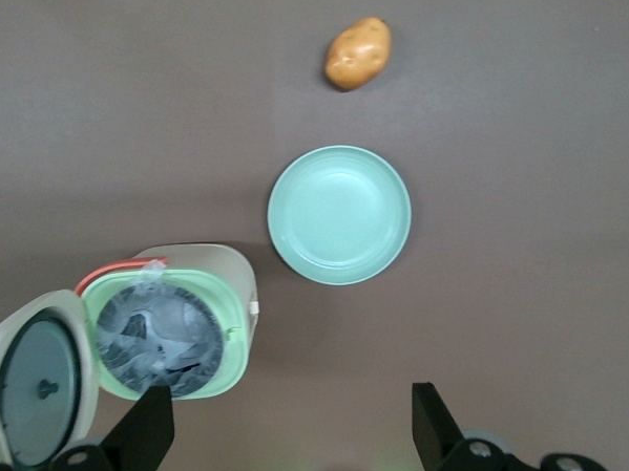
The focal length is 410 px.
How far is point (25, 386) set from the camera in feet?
1.174

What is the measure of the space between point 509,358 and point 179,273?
529mm

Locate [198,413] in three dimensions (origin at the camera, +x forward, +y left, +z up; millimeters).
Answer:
(669, 192, -297)

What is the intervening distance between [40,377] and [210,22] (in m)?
0.458

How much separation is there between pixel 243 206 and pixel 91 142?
0.227m

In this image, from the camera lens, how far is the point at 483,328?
2.071ft

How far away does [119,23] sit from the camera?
1.758 feet

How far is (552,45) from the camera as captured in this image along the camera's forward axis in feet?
1.766

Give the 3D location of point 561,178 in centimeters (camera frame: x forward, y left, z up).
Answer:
(57.8, -35.8, 8.2)

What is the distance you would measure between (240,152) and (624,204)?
22.28 inches

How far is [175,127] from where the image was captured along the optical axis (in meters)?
0.565

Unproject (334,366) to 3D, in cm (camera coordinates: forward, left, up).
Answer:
(64.7, -3.2, -21.1)

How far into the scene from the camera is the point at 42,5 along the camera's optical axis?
532mm

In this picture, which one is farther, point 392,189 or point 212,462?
point 212,462

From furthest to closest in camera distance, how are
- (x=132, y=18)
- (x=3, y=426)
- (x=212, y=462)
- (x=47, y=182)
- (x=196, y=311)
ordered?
(x=212, y=462), (x=47, y=182), (x=132, y=18), (x=196, y=311), (x=3, y=426)

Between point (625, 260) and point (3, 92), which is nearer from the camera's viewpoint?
point (3, 92)

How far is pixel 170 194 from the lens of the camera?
1.922 feet

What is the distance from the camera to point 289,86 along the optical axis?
0.552 meters

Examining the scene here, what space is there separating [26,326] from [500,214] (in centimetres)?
58.9

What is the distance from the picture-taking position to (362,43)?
489 millimetres

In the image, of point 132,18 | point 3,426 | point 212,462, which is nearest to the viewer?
point 3,426

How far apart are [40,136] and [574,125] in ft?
2.461
